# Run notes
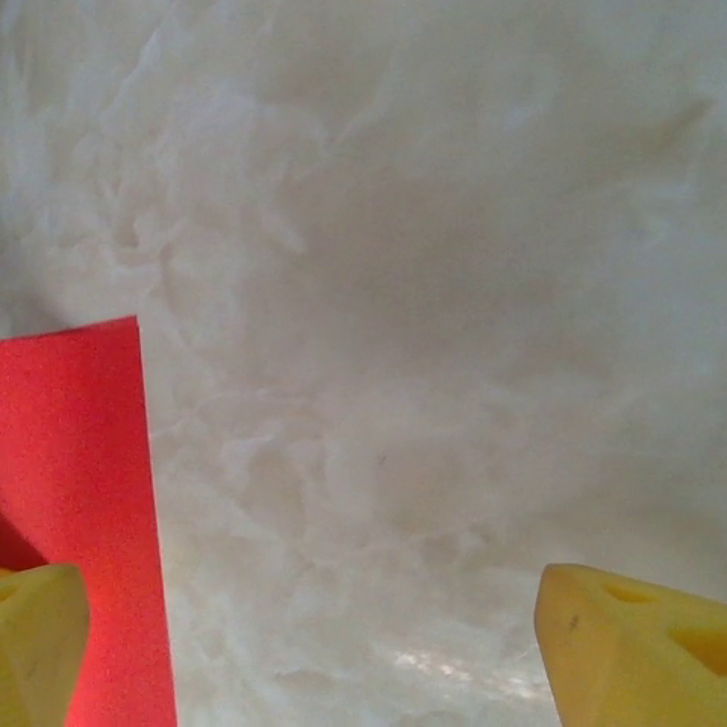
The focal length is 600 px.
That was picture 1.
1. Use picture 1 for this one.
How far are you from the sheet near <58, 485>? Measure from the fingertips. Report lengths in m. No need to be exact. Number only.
0.15
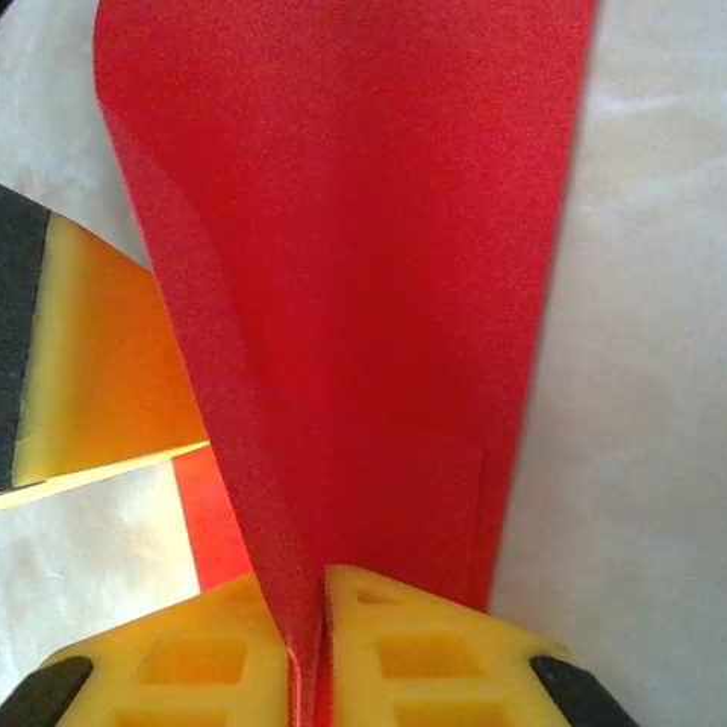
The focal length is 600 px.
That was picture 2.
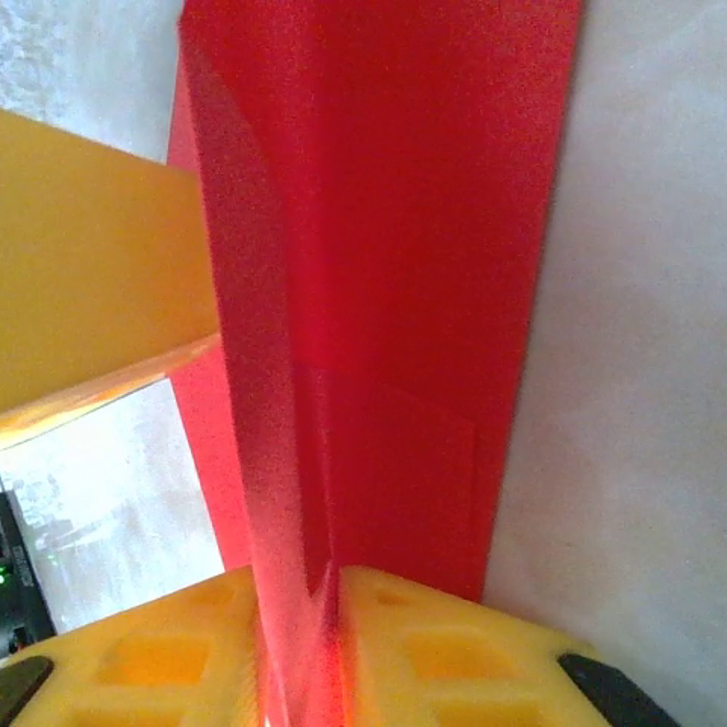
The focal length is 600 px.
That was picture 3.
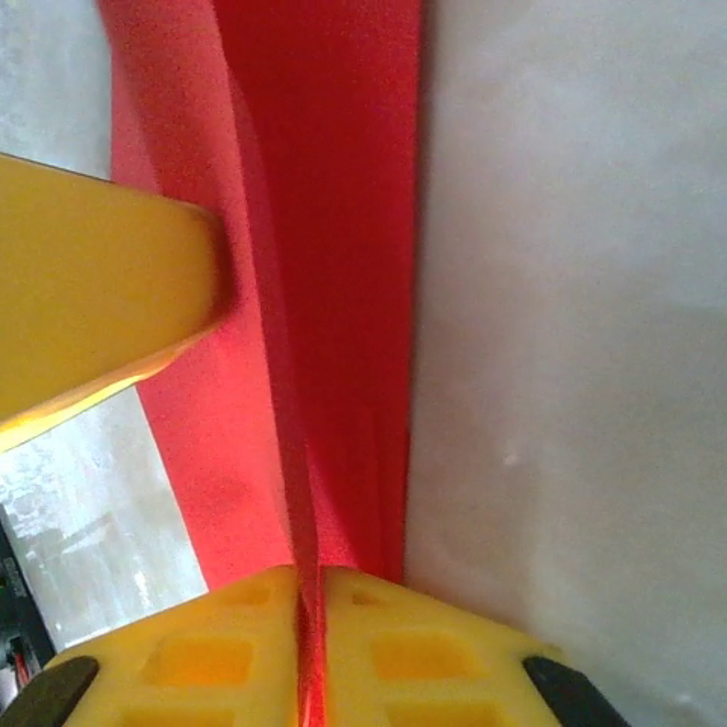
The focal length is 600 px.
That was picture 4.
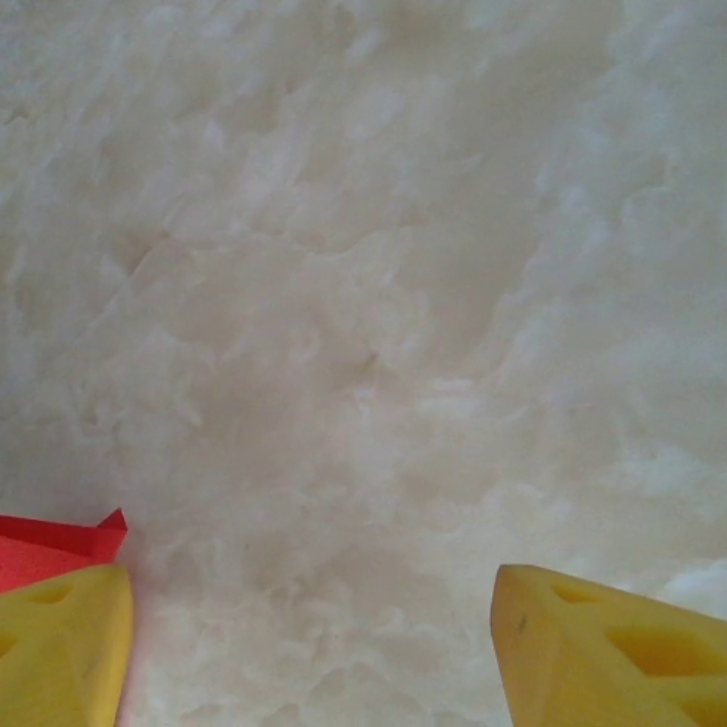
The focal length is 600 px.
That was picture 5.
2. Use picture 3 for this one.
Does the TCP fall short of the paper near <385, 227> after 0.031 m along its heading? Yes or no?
No
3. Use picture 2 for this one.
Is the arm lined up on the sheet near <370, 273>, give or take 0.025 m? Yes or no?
No
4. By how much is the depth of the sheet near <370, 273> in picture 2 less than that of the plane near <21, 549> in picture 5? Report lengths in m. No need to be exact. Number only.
0.15
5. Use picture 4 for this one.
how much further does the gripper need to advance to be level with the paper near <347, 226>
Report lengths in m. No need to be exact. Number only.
0.01
